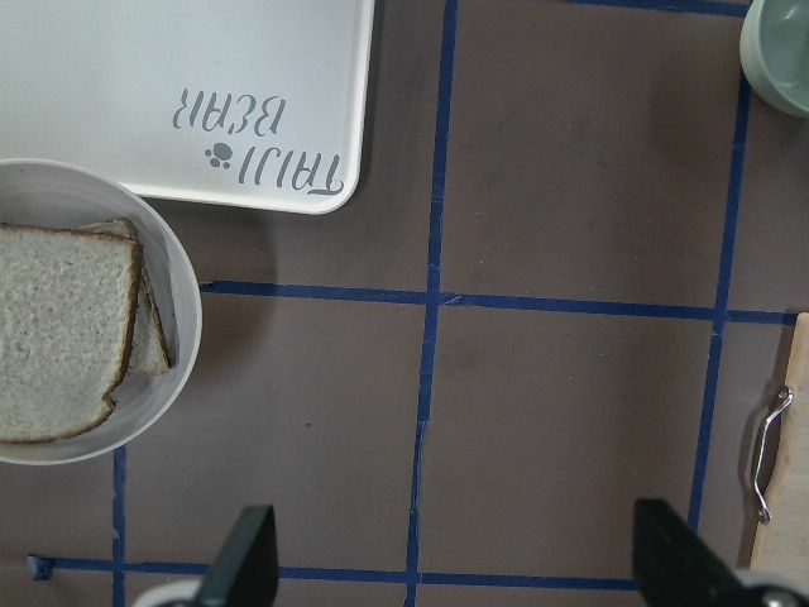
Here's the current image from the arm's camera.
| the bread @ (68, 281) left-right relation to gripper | left |
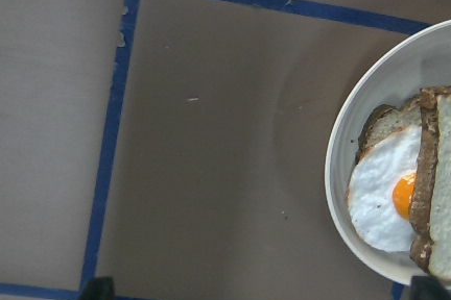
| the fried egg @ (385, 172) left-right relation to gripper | right |
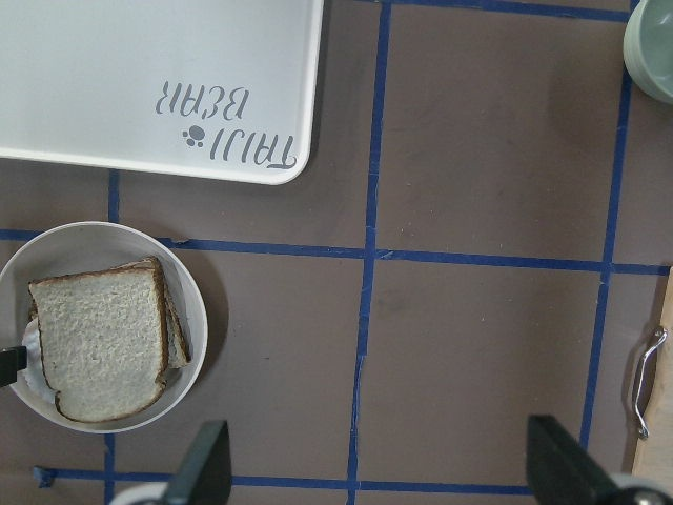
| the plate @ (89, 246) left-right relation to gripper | left |
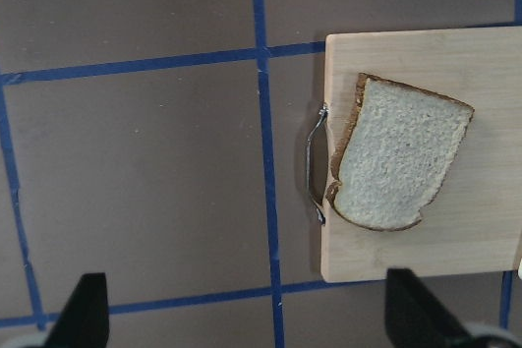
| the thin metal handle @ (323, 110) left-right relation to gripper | right |
